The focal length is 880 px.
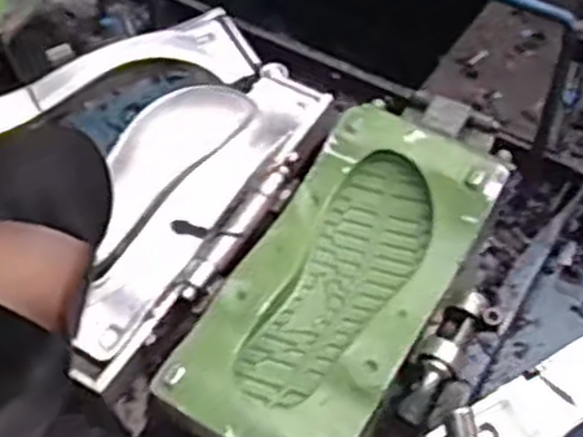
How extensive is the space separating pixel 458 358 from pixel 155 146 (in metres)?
0.364

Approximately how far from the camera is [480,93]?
4.226 feet

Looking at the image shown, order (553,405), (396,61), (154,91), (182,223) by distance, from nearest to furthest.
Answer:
(553,405), (182,223), (154,91), (396,61)

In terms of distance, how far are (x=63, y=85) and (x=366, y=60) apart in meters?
0.836

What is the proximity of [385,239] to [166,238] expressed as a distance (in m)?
0.205

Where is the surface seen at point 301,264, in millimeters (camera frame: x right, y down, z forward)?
(10, 43, 821)

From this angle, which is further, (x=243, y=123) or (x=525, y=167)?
(x=525, y=167)

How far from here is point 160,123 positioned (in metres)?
0.891

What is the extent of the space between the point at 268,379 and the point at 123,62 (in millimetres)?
387

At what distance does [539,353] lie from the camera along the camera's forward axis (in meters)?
0.919

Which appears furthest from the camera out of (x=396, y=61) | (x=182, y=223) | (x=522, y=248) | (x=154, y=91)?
(x=396, y=61)

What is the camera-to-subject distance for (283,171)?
2.776 ft

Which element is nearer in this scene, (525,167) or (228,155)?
(228,155)

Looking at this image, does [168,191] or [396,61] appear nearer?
[168,191]

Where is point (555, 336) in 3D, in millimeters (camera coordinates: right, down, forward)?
(277, 124, 928)

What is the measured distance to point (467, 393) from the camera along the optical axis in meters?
0.870

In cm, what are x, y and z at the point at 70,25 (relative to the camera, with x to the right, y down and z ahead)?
(-30.1, -26.3, 119.6)

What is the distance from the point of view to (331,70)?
3.614 ft

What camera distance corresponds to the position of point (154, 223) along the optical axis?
0.822 metres

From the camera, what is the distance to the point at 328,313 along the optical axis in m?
0.796

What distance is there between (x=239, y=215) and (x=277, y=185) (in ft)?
0.156

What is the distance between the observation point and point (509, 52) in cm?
137.2
